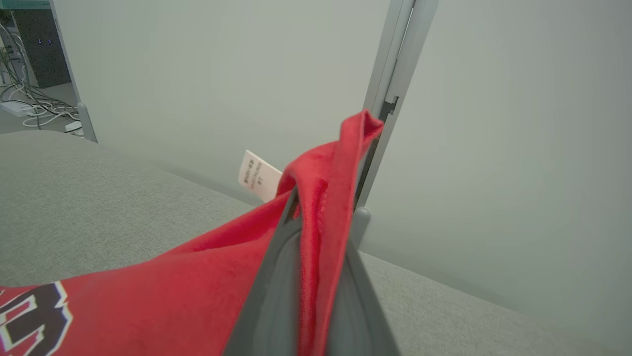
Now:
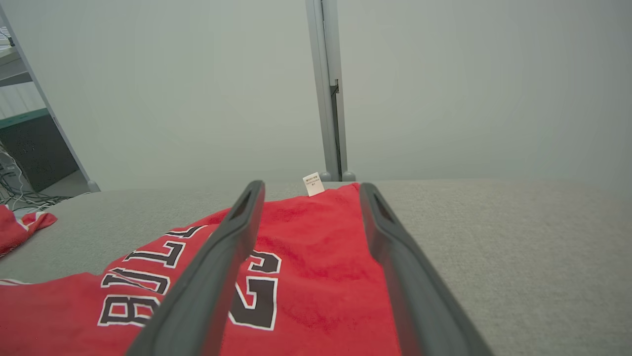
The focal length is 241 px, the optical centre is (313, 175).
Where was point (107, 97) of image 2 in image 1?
[114, 16]
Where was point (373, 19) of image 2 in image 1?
[482, 36]
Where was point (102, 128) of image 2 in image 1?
[103, 51]
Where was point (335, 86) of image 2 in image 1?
[391, 104]
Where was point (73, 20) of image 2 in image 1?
out of view
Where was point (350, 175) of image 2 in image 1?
[365, 213]
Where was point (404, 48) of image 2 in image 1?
[505, 92]
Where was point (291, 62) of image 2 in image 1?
[345, 53]
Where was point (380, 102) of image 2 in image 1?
[440, 147]
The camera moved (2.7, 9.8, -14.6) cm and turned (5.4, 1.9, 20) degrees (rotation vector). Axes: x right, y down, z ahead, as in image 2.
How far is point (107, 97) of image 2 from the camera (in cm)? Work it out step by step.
In image 1: (114, 16)
Lens distortion: too large to triangulate
Estimated depth ≈ 74.4 cm
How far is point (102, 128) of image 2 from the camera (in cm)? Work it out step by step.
In image 1: (103, 51)
Lens distortion: too large to triangulate
Estimated depth ≈ 80.5 cm
